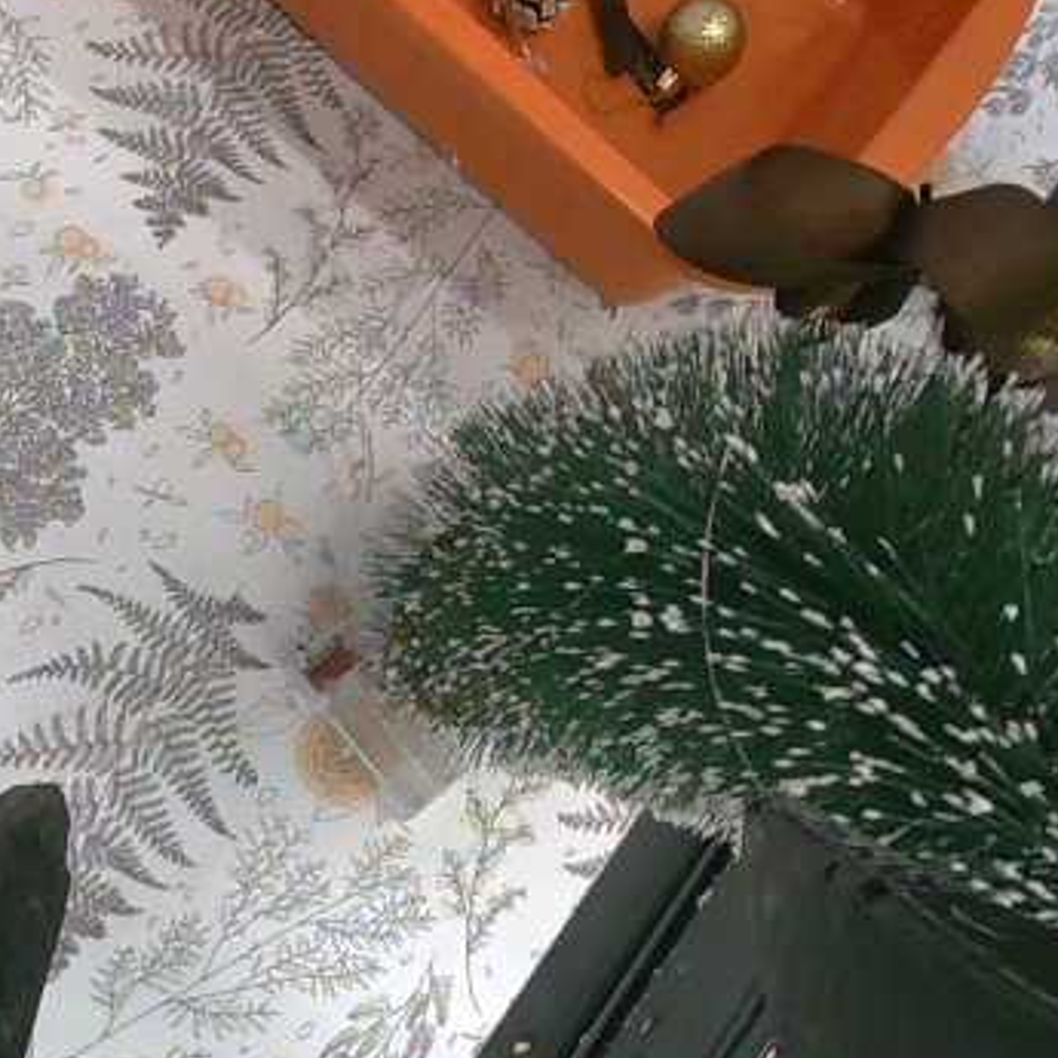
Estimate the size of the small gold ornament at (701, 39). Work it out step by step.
Physical span: about 3.5 cm
Endpoints: (673, 68), (733, 8)
Apparent span = sqrt((733 - 673)^2 + (68 - 8)^2) = 85 px
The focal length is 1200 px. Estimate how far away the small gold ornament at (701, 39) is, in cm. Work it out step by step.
Distance from the camera = focal length * physical span / apparent span = 1200 * 3.5 / 85 = 49.4 cm
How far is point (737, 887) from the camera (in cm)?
50.6
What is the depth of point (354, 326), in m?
0.494
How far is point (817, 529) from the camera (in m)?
0.161
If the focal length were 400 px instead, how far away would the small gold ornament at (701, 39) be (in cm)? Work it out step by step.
Distance from the camera = focal length * physical span / apparent span = 400 * 3.5 / 85 = 16.5 cm
